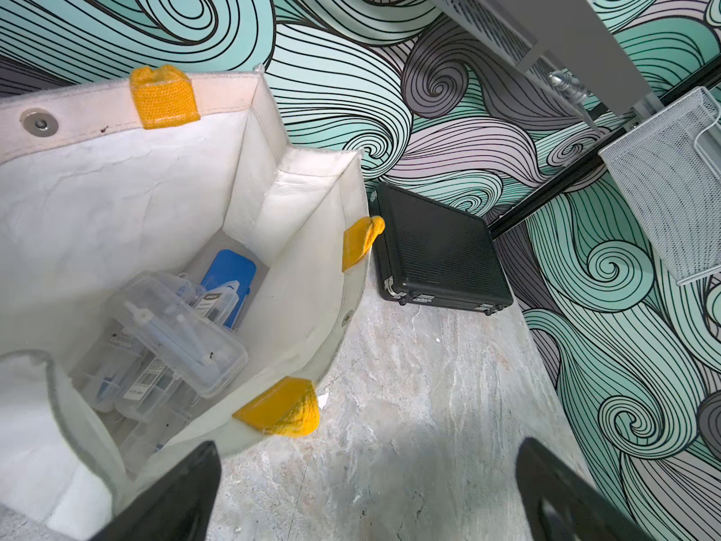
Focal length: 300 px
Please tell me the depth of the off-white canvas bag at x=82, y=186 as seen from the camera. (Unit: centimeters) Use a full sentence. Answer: From the lens, the off-white canvas bag at x=82, y=186 is about 21.4 centimetres away.
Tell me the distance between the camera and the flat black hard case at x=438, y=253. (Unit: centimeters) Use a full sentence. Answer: The flat black hard case at x=438, y=253 sits 54.7 centimetres from the camera.
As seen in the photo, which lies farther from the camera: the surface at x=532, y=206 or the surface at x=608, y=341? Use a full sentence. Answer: Of the surface at x=532, y=206 and the surface at x=608, y=341, the more distant from the viewpoint is the surface at x=532, y=206.
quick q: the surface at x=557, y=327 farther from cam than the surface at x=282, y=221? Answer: yes
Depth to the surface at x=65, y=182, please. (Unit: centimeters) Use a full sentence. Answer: Measured from the camera, the surface at x=65, y=182 is 20.4 centimetres away.
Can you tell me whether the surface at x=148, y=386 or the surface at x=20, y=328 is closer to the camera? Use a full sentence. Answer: Between the surface at x=148, y=386 and the surface at x=20, y=328, the lens is nearest to the surface at x=20, y=328.
